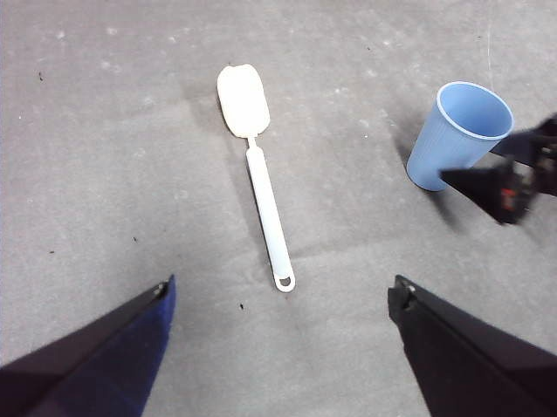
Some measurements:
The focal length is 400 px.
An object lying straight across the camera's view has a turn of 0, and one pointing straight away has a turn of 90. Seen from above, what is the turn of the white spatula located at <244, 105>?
72°
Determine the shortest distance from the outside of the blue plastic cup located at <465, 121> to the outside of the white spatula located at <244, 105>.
15.7 centimetres
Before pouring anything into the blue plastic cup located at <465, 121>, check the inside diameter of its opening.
7.3 centimetres
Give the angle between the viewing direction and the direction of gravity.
34°
